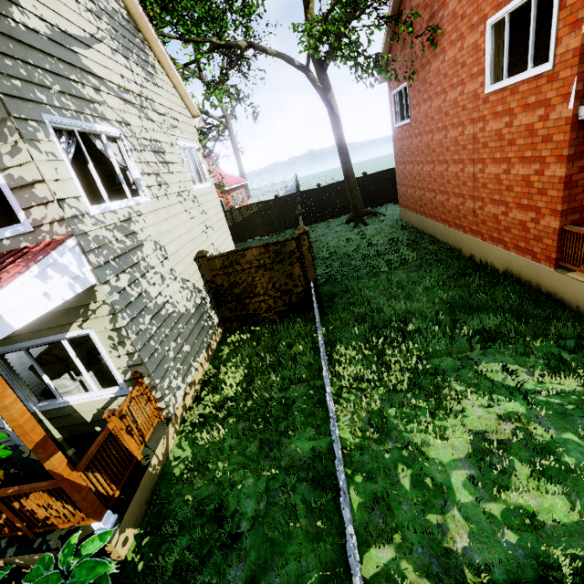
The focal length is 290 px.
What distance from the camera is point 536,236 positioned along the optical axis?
645 centimetres

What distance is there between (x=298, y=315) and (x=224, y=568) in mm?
5864

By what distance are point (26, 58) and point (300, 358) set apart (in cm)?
658

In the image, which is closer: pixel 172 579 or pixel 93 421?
pixel 172 579

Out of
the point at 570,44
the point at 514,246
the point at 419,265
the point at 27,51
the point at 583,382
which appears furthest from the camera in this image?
the point at 419,265

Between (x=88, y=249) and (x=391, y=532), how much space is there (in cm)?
543

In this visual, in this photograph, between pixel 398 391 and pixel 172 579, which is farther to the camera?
pixel 398 391

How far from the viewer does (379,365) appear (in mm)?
5684

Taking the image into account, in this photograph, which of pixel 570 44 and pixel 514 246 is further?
pixel 514 246

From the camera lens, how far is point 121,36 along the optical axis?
21.8ft

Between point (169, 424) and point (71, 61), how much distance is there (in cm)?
638

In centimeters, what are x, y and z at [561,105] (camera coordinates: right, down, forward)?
(480, -332, 520)

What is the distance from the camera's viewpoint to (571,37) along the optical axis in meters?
4.77

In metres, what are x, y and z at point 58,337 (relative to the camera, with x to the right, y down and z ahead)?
(-3.81, 0.74, 4.77)

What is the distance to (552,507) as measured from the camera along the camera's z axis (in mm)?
3215

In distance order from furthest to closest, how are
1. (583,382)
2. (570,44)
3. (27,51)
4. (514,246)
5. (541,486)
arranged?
(514,246)
(570,44)
(583,382)
(27,51)
(541,486)

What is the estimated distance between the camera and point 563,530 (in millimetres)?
3025

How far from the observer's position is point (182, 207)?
7.91 metres

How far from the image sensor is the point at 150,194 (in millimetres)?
6383

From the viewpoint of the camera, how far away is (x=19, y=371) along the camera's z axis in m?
8.93

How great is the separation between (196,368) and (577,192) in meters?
8.57

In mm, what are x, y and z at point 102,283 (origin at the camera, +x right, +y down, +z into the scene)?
(-2883, -132, 4445)

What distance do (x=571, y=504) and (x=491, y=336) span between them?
322 centimetres
